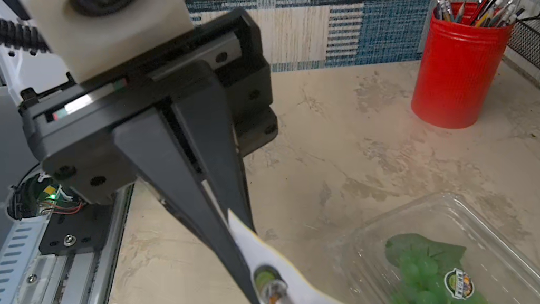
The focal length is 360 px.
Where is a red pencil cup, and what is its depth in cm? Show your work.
Location: (465, 49)
Endpoints: (432, 124), (471, 26)
Apparent size = sqrt((471 - 432)^2 + (124 - 26)^2) = 105 px
True size: about 15.1 cm
Depth = focal length * true size / apparent size = 360 * 15.1 / 105 = 51.8 cm
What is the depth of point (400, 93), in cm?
65.7
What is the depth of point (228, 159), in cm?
14.4
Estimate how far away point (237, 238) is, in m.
0.13
